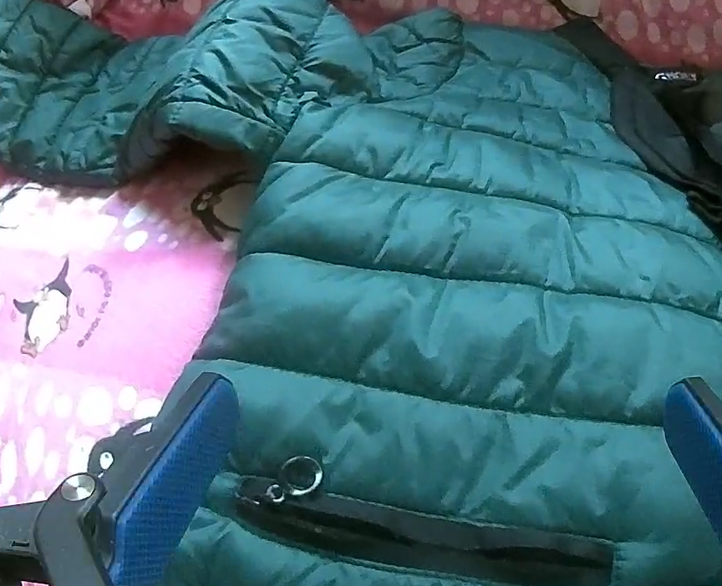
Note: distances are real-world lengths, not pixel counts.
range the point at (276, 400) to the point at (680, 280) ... 6.1 in
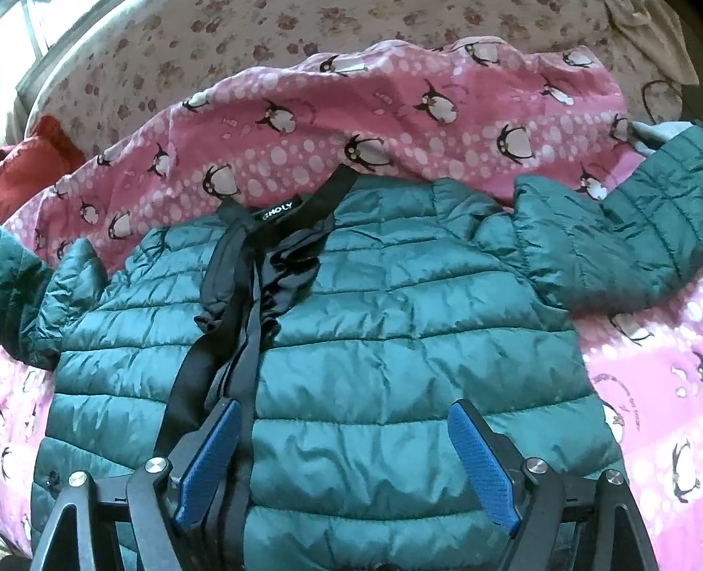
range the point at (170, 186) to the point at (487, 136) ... 16.5 in
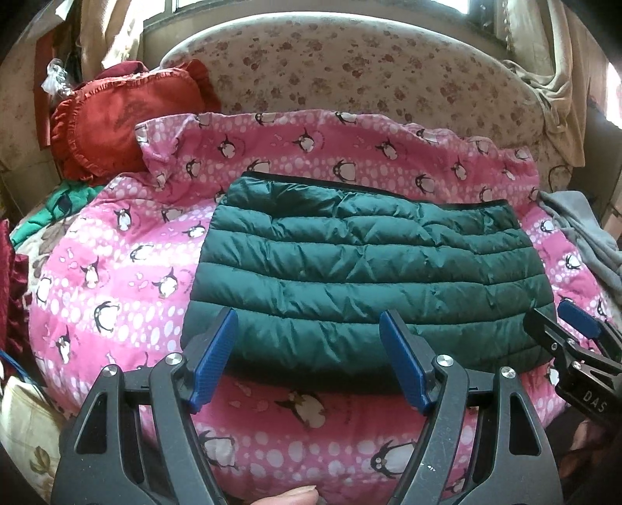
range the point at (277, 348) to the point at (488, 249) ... 10.9 in
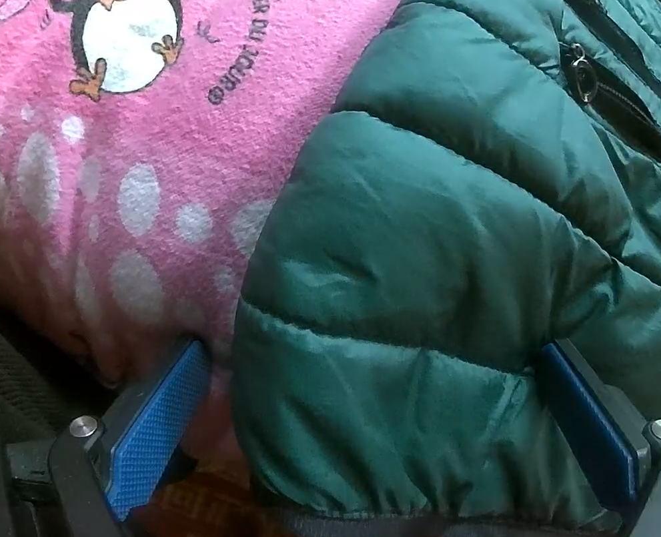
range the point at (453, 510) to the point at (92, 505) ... 3.2 in
